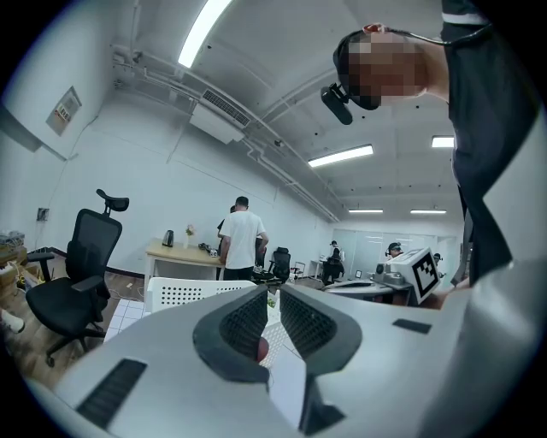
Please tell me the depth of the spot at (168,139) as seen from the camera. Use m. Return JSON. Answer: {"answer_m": 1.72}
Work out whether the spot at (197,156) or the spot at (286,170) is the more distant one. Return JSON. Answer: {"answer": "spot at (286,170)"}
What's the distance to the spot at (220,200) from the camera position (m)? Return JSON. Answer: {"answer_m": 2.51}
